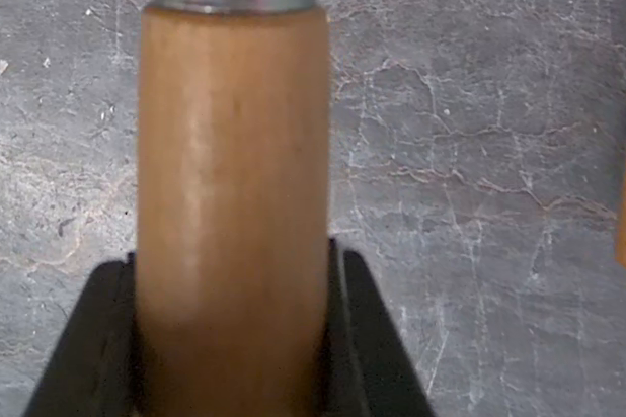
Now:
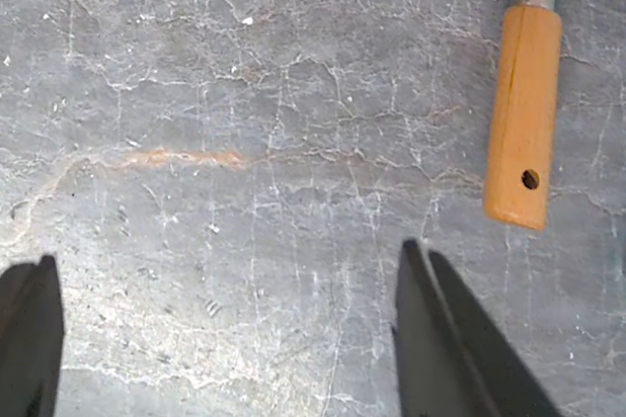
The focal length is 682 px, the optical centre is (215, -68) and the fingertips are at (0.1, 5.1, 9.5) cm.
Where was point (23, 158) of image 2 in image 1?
[69, 171]
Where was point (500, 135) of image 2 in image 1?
out of view
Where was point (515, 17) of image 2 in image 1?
out of view
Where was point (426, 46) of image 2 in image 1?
[543, 51]
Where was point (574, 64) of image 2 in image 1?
out of view
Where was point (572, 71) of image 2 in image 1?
out of view
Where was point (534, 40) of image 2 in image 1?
out of view
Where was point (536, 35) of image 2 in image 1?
out of view
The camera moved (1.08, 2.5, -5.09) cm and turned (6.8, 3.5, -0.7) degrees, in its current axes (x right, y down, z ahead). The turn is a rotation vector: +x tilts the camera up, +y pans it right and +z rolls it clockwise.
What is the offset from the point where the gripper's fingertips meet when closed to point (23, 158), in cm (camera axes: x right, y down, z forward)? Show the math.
In image 1: (69, 171)
Lens distortion: small
Without the rotation = (69, 171) rotated by (-6.8, -3.5, 0.7) degrees = (12, 269)
Parallax in y = 269 - 158 = 111 px
Pixels from centre = 269 - (-68) = 337 px
Depth = (focal length · move down - pixels from centre · move ahead) / parallax = (682 · 2.5 - 337 · (-5.09)) / 111 = (1705 - (-1715.33)) / 111 = 3420.33 / 111 = 30.8 cm
Right of the camera ≈ -8.7 cm
Down from the camera ≈ 9.5 cm
Offset = (right, down, depth) - fingertips = (-8.7, 9.5, 30.8) - (0.1, 5.1, 9.5) = (-8.8, 4.4, 21.3) cm
If I closed now, would that point be between the fingertips? no
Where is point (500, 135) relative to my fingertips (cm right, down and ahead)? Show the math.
In image 1: out of view, so can't triangulate
Depth by eye ≈ 26.8 cm
Right of the camera ≈ 11.2 cm
Down from the camera ≈ 7.5 cm
Offset = (right, down, depth) - fingertips = (11.2, 7.5, 26.8) - (0.1, 5.1, 9.5) = (11.1, 2.4, 17.3) cm
If I closed now, would that point be between the fingertips? no
